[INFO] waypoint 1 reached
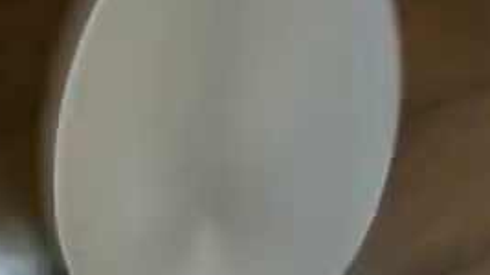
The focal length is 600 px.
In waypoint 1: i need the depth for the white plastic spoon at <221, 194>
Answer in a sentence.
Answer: The depth is 7.7 cm.
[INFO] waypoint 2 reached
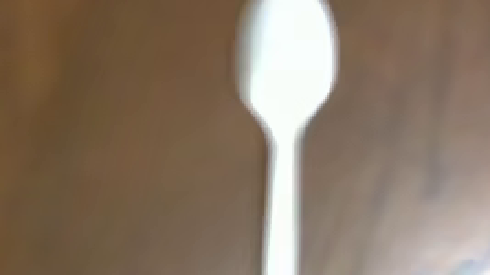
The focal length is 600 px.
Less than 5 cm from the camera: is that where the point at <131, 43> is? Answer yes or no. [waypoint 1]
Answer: no
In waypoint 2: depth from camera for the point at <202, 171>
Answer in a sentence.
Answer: The camera is 27.0 cm from the point at <202, 171>.
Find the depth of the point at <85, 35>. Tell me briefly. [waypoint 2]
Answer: About 26.0 cm from the camera.
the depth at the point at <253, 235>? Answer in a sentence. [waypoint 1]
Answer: I'd estimate 8.0 cm.
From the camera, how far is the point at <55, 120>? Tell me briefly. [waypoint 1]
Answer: Roughly 7.2 cm.
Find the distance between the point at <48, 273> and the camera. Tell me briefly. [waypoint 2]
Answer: 27.0 cm or so.
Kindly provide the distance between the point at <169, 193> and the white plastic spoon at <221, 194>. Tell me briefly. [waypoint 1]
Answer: Estimated: 0.7 cm.
